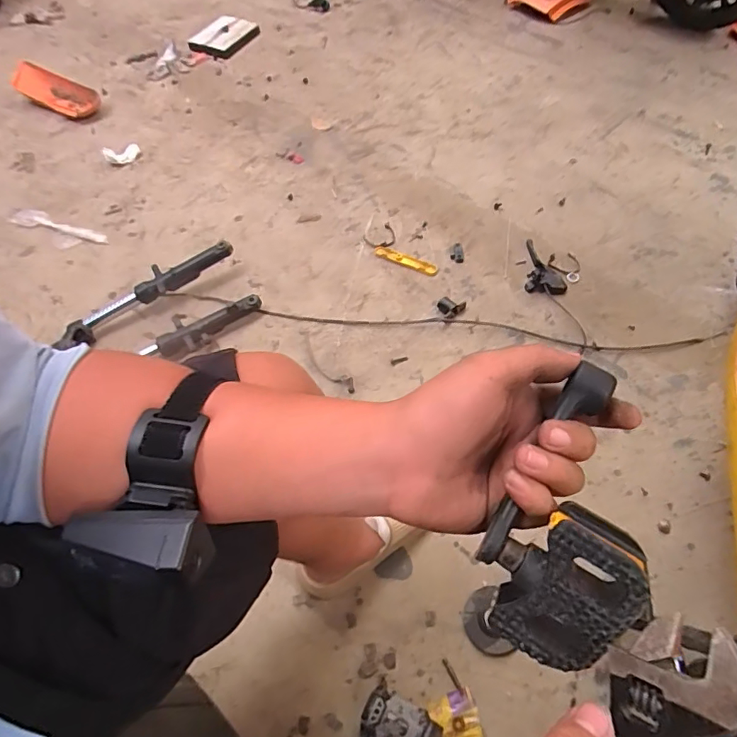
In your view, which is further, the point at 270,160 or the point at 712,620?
the point at 270,160

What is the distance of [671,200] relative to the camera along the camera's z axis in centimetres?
122.7

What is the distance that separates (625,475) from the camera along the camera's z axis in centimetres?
86.3

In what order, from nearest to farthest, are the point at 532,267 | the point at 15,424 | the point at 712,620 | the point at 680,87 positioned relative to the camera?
the point at 15,424
the point at 712,620
the point at 532,267
the point at 680,87

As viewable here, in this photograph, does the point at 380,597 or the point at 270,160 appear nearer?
the point at 380,597

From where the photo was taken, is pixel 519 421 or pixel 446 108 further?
pixel 446 108

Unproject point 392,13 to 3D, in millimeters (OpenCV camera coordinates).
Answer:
(93, -1341, 1878)

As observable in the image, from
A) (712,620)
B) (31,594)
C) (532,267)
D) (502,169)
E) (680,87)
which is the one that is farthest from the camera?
(680,87)

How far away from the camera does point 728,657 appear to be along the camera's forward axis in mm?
205

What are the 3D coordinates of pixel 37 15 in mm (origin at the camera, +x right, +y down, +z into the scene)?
(-1146, -1229, 1810)

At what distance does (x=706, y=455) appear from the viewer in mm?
866

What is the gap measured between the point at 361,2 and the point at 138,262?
4.753 ft

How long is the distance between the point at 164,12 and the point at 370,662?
2.318m

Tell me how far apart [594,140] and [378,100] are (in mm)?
661

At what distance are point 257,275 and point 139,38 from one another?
3.992ft

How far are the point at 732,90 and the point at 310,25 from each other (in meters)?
1.438

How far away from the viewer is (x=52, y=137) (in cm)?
156.4

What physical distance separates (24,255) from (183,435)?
1.303 meters

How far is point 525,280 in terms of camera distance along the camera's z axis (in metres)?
1.097

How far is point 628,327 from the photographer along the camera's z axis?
1.018 metres

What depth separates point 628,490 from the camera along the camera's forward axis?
2.783 ft

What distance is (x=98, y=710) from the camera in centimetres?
35.6

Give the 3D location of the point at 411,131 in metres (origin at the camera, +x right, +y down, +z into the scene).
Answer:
(0.129, -0.700, 1.470)
